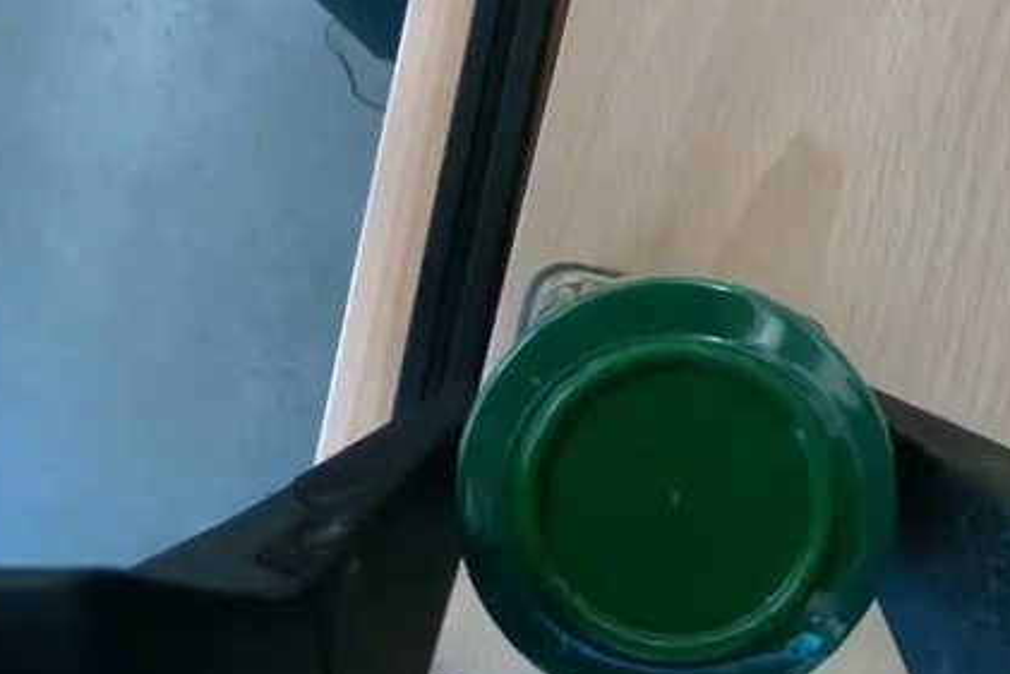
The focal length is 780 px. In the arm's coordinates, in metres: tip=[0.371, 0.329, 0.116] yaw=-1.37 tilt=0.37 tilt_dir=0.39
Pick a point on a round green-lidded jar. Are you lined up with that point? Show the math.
Round green-lidded jar: pixel (675, 490)
Going straight down, the gripper lands at: (655, 417)
Gap right in the image ~ 0.002 m
Gap up in the image ~ -0.001 m
Image right, in the arm's axes = (cos(yaw), sin(yaw)) = (cos(-1.37), sin(-1.37)) = (0.199, -0.980)
Image up, in the arm's axes = (-sin(yaw), cos(yaw)) = (0.980, 0.199)
Move = gap right * image right + gap up * image up = 0.002 * (0.199, -0.980) + (-0.001) * (0.980, 0.199) = (-0.001, -0.002) m
New position = tip + move = (0.371, 0.329) + (-0.001, -0.002) = (0.370, 0.327) m
Length of the move = sqrt((-0.001)**2 + (-0.002)**2) = 0.002 m
Lined up (within 0.02 m)? 0.002 < 0.02, so yes
